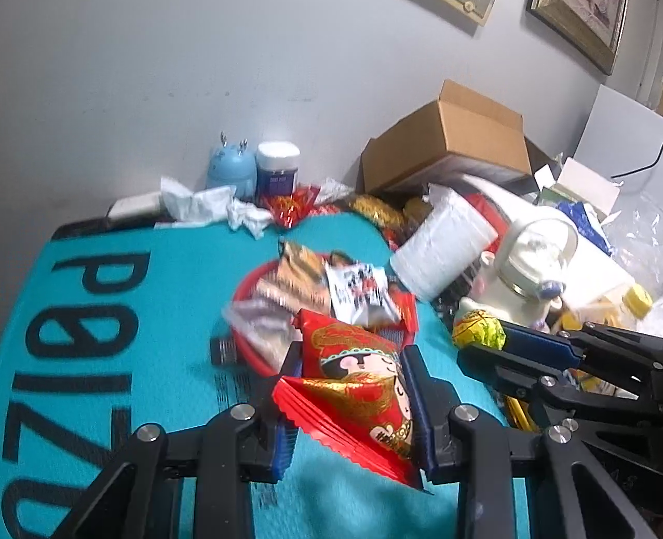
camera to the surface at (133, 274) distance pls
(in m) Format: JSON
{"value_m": 0.371}
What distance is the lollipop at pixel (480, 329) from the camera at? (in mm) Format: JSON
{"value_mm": 144}
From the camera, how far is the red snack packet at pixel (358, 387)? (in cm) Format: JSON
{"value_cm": 7.9}
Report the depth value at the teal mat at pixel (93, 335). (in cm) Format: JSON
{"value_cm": 28.9}
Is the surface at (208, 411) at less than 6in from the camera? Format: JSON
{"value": false}
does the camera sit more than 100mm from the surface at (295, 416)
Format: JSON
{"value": false}
